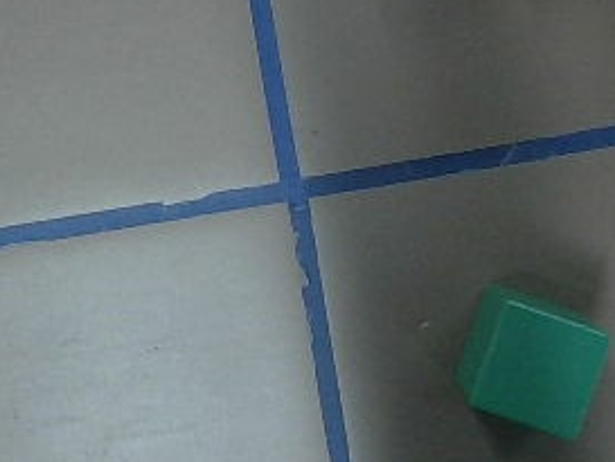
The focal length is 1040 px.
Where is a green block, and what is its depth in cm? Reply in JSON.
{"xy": [532, 368], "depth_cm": 44.7}
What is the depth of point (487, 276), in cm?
49.8
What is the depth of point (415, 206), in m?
0.497
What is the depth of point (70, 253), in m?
0.500
